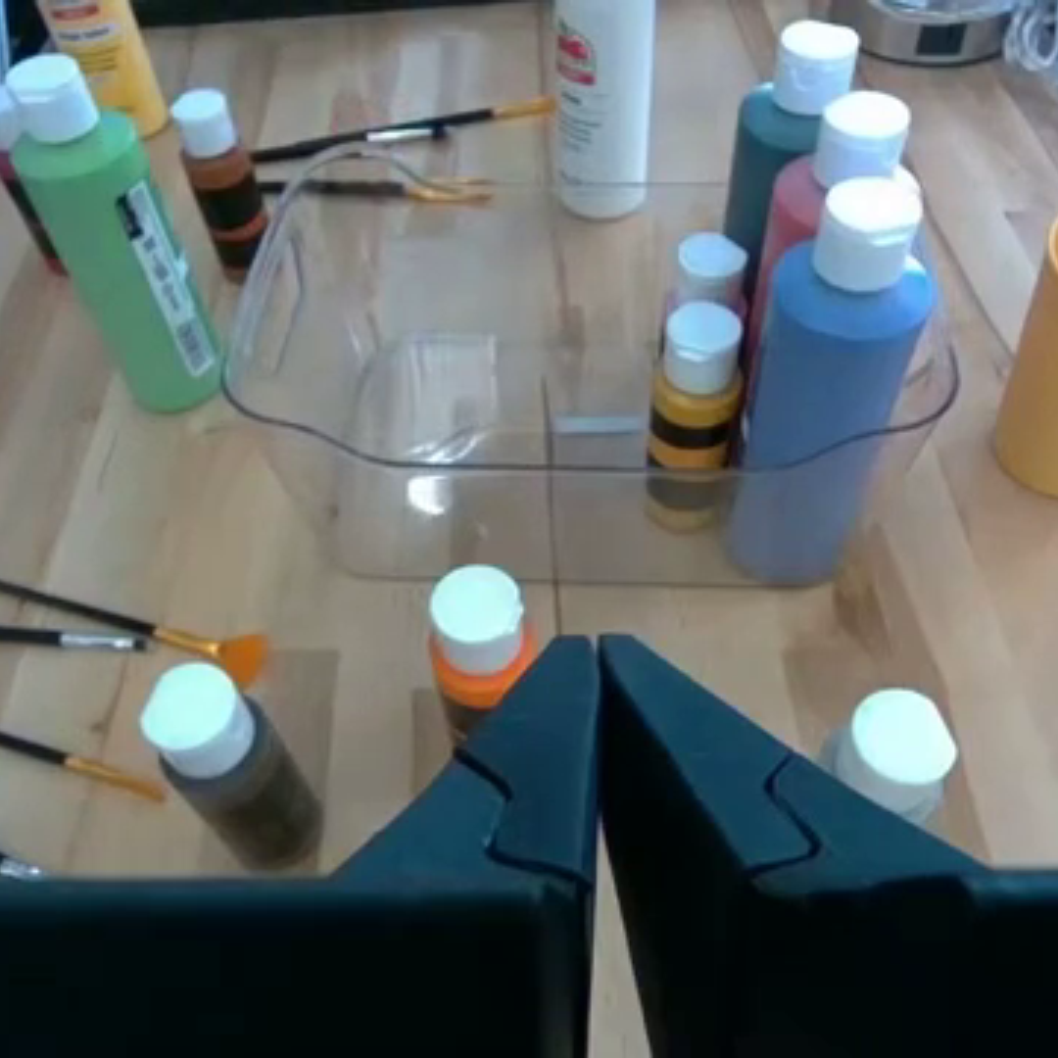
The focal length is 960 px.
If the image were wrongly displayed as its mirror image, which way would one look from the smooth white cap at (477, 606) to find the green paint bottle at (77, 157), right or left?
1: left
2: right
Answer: 2
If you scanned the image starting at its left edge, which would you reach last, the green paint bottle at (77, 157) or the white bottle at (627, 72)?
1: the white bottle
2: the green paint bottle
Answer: 1
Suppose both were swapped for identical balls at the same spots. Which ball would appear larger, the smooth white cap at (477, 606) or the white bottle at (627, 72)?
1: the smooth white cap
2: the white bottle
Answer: 1
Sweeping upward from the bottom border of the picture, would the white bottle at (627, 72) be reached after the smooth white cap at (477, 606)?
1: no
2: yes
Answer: 2
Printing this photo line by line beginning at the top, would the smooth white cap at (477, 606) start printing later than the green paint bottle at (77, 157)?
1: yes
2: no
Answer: 1
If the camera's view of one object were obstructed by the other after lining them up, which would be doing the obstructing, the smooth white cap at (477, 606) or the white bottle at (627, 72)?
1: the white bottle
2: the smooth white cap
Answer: 2
